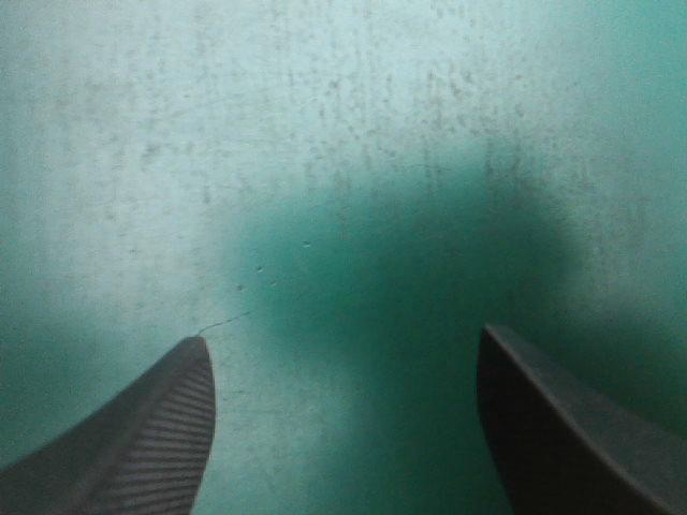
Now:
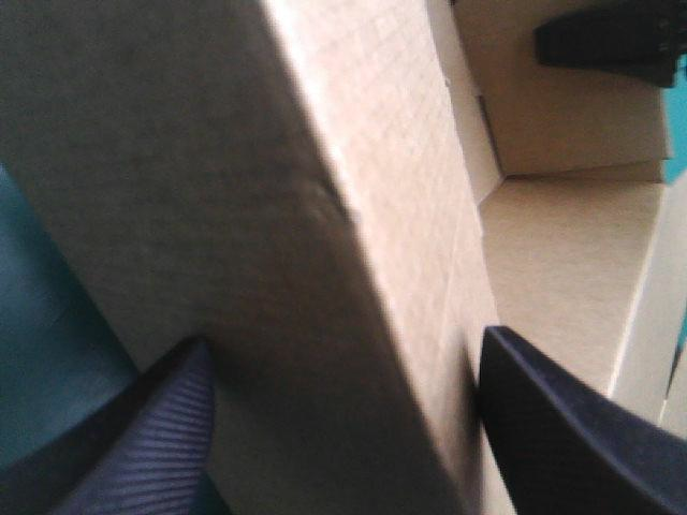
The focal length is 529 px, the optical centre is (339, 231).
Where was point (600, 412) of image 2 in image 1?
on the gripper
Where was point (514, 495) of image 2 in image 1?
on the gripper
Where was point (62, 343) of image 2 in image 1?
hidden
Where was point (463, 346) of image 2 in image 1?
moved
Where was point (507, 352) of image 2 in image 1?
on the gripper
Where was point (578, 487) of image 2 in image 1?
on the gripper
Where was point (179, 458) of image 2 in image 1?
on the gripper
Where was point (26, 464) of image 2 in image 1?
on the gripper
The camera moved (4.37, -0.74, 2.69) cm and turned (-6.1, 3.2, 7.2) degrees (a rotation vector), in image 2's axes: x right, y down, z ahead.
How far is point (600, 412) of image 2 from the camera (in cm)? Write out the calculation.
Match in image 1: it moves with the camera, so can't triangulate
Depth ~ 8.1 cm
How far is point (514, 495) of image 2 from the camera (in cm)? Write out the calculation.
Match in image 1: it moves with the camera, so can't triangulate
Depth ~ 10.1 cm
